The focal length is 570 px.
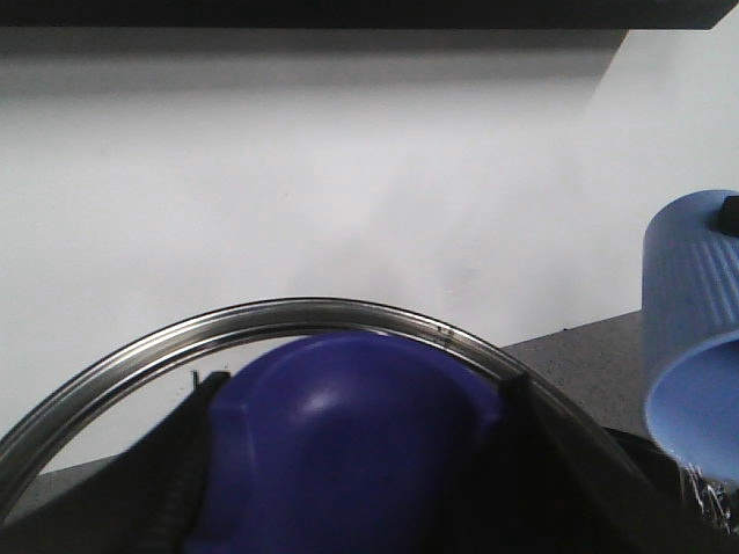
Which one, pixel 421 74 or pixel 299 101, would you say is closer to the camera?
pixel 299 101

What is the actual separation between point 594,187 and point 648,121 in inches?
2.72

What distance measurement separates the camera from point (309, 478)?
110mm

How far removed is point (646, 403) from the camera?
0.215 m

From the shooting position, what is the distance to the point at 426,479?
0.371ft

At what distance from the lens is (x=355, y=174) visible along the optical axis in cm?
38.9

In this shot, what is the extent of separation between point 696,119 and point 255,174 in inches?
15.74

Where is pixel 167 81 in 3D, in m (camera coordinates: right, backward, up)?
(-0.109, -0.307, 0.106)

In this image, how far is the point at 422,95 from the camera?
1.251ft

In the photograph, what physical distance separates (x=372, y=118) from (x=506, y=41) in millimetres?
111

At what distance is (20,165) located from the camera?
29.6 cm

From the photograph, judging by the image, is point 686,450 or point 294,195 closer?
point 686,450

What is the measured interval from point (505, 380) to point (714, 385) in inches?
4.33

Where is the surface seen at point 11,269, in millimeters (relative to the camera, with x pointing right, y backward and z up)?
(-198, -319, 4)

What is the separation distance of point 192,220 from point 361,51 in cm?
14.8

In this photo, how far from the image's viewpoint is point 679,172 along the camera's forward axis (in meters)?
0.533

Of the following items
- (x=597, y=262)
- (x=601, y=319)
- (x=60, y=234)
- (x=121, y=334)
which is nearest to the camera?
(x=60, y=234)

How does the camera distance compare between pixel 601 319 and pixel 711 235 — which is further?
pixel 601 319

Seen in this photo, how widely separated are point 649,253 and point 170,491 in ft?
0.795

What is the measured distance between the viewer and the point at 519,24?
1.001ft

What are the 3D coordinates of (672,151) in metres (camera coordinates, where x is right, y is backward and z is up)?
(0.273, -0.515, 0.113)

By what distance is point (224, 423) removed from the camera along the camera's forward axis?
4.11 inches

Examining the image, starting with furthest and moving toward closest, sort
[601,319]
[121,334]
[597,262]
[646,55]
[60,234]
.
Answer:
1. [601,319]
2. [597,262]
3. [646,55]
4. [121,334]
5. [60,234]
